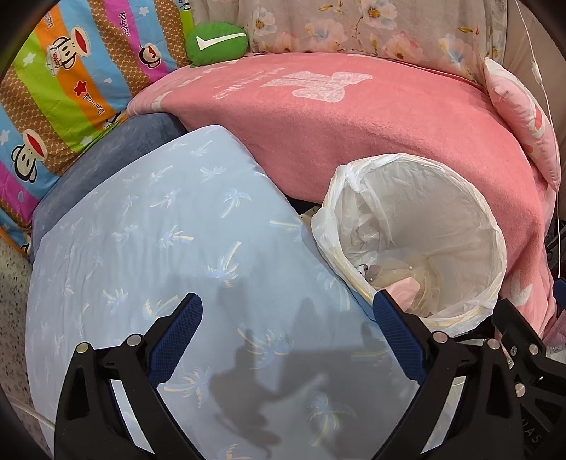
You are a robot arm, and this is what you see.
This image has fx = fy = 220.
1. Can you tell how far the pale blue cushion @ (177, 248) is from the camera?
9.4 inches
2. For my depth test, please say which of the surface at (233, 350) and the darker blue cushion @ (117, 142) is the farther object.
The darker blue cushion @ (117, 142)
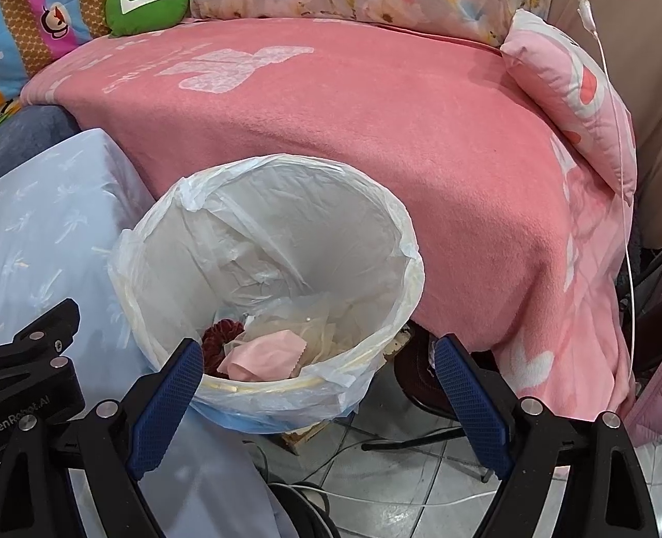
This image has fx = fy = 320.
3. Can you tell how far the round trash bin @ (401, 242) is from the camera?
10.0 inches
4. For my depth test, please say which of the tiled floor @ (422, 495) and the pink blanket @ (344, 118) is the farther object.
The tiled floor
